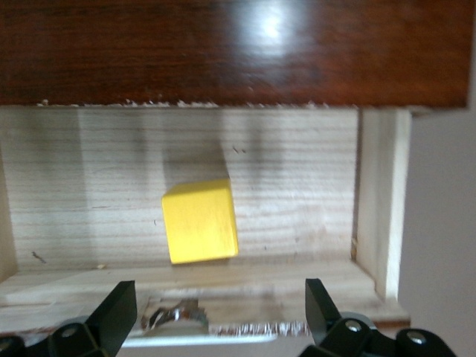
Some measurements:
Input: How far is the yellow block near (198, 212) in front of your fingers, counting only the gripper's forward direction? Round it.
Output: ~4 centimetres
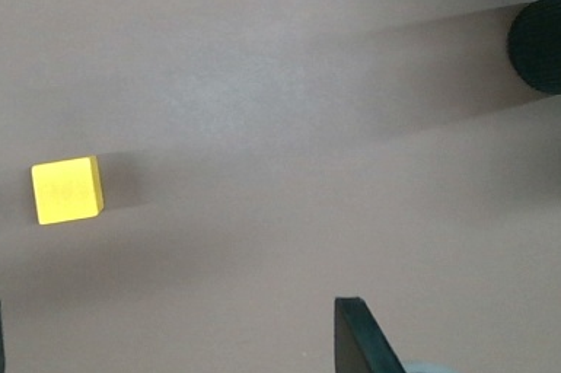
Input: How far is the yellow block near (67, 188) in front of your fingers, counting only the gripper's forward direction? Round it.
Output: ~30 centimetres
